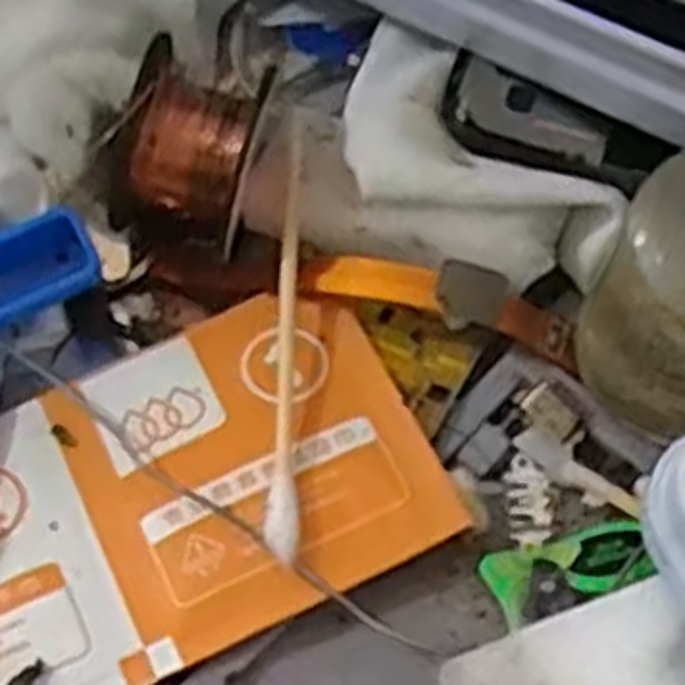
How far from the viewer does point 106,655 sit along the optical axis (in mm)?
169

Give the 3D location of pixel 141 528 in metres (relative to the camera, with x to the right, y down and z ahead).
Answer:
(-0.029, 0.027, 0.178)

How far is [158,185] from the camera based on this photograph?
0.19 metres

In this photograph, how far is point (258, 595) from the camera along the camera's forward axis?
0.17 m

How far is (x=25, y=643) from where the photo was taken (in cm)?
16.9

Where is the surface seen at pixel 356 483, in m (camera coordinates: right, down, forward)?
(0.002, 0.021, 0.179)

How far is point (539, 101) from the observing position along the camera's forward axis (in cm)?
19.9

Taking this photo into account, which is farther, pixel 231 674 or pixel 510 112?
pixel 510 112

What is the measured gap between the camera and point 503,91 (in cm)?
19.9

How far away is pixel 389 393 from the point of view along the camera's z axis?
0.612ft

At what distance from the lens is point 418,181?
0.19 m

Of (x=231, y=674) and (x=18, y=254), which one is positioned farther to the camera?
(x=18, y=254)

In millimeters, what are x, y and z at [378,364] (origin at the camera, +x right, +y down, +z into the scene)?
(5, 4, 190)

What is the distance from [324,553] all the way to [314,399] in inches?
0.98

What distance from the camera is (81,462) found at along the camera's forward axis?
0.609 ft

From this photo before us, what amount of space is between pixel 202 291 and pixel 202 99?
0.109 feet

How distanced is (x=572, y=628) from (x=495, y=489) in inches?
1.23

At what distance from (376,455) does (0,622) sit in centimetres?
5.9

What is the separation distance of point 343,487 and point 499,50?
7.6 cm
